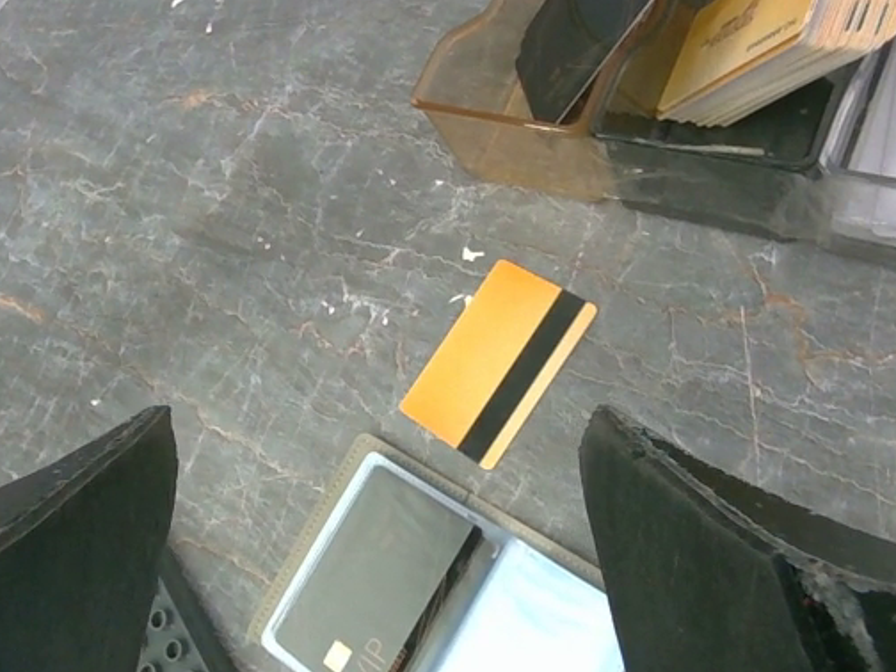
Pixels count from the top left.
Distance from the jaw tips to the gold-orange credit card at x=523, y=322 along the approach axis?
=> 14.0 cm.
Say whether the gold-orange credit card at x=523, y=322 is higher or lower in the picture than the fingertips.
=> Higher.
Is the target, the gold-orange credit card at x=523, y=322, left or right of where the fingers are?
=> Right.
